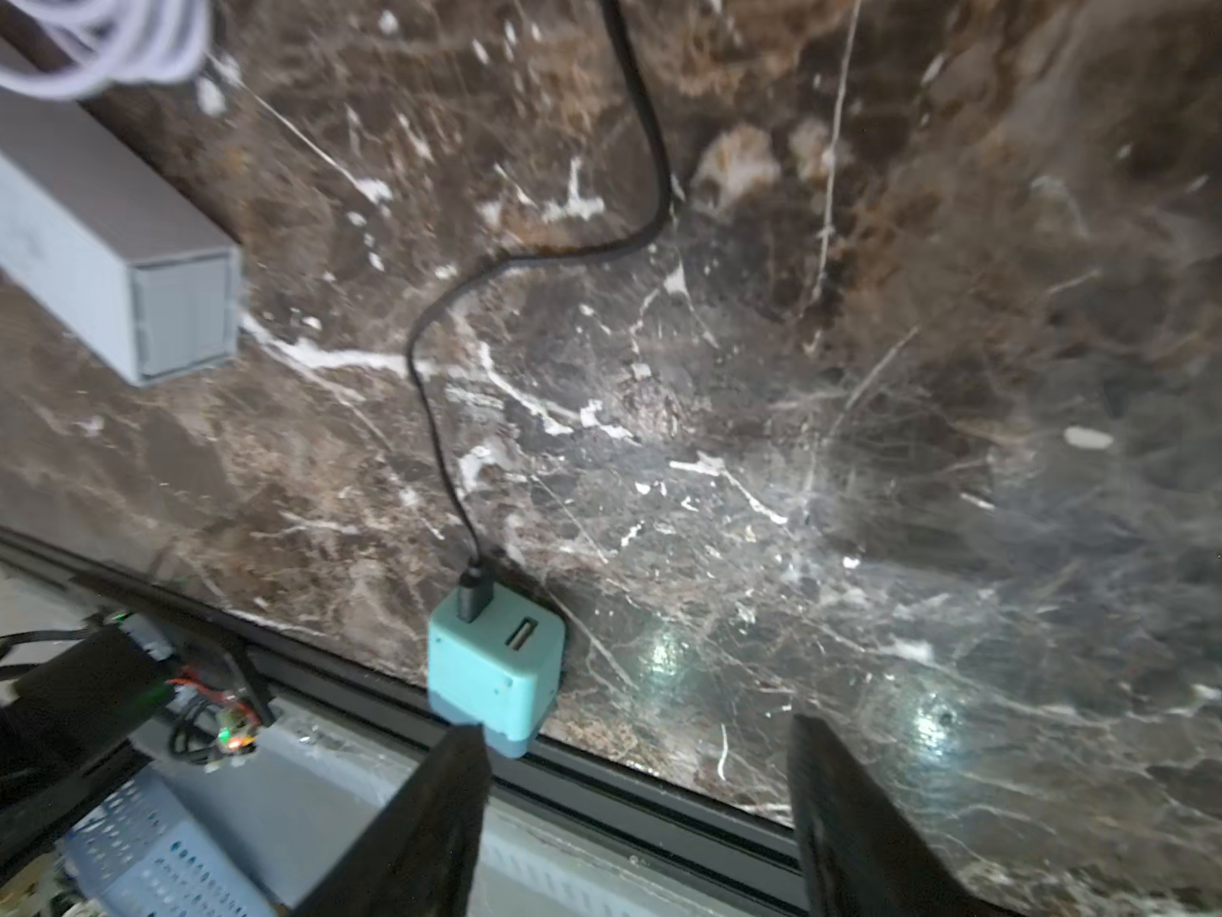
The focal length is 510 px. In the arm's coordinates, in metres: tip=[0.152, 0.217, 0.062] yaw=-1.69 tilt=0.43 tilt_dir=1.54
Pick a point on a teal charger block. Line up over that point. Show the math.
Teal charger block: at (494, 670)
Spot straight below the gripper: (722, 565)
Error right in the picture ≈ -0.061 m
Error up in the picture ≈ -0.040 m
Picture right, in the arm's axes = (cos(yaw), sin(yaw)) = (cos(-1.69), sin(-1.69)) = (-0.119, -0.993)
Picture up, in the arm's axes = (-sin(yaw), cos(yaw)) = (0.993, -0.119)
Move = error right × picture right + error up × picture up = -0.061 × (-0.119, -0.993) + (-0.040) × (0.993, -0.119) = (-0.032, 0.065) m
Target = tip + move = (0.152, 0.217) + (-0.032, 0.065) = (0.120, 0.282) m
Length of the move = √((-0.032)² + 0.065²) = 0.072 m
Lined up already (within 0.02 m)? 0.072 ≥ 0.02, so no
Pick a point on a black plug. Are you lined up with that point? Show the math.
Black plug: at (473, 590)
Spot straight below the gripper: (722, 565)
Error right in the picture ≈ -0.072 m
Error up in the picture ≈ -0.021 m
Picture right, in the arm's axes = (cos(yaw), sin(yaw)) = (cos(-1.69), sin(-1.69)) = (-0.119, -0.993)
Picture up, in the arm's axes = (-sin(yaw), cos(yaw)) = (0.993, -0.119)
Move = error right × picture right + error up × picture up = -0.072 × (-0.119, -0.993) + (-0.021) × (0.993, -0.119) = (-0.012, 0.074) m
Target = tip + move = (0.152, 0.217) + (-0.012, 0.074) = (0.140, 0.291) m
Length of the move = √((-0.012)² + 0.074²) = 0.075 m
Lined up (within 0.02 m)? 0.075 ≥ 0.02, so no
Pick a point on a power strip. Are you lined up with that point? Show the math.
Power strip: at (122, 259)
Spot straight below the gripper: (722, 565)
Error right in the picture ≈ -0.156 m
Error up in the picture ≈ 0.068 m
Picture right, in the arm's axes = (cos(yaw), sin(yaw)) = (cos(-1.69), sin(-1.69)) = (-0.119, -0.993)
Picture up, in the arm's axes = (-sin(yaw), cos(yaw)) = (0.993, -0.119)
Move = error right × picture right + error up × picture up = -0.156 × (-0.119, -0.993) + 0.068 × (0.993, -0.119) = (0.086, 0.147) m
Target = tip + move = (0.152, 0.217) + (0.086, 0.147) = (0.238, 0.364) m
Length of the move = √(0.086² + 0.147²) = 0.170 m
Lined up (within 0.02 m)? 0.170 ≥ 0.02, so no
